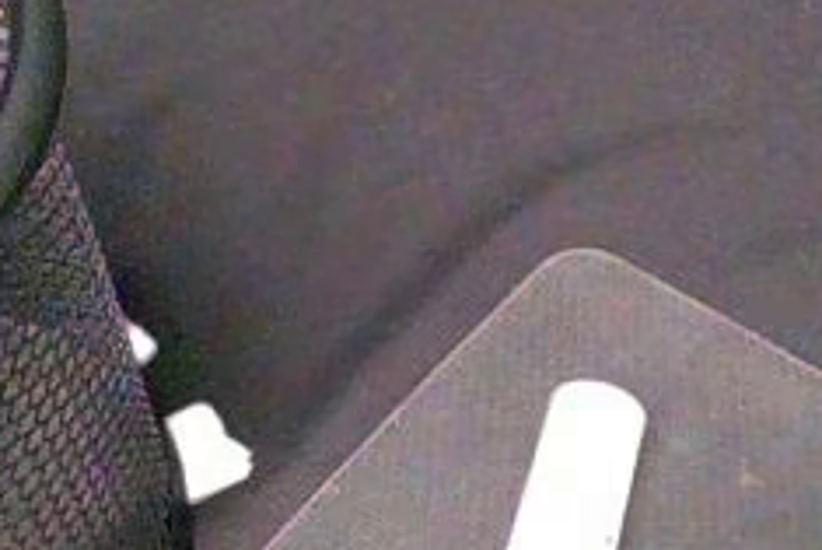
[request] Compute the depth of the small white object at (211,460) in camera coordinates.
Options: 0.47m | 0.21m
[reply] 0.21m
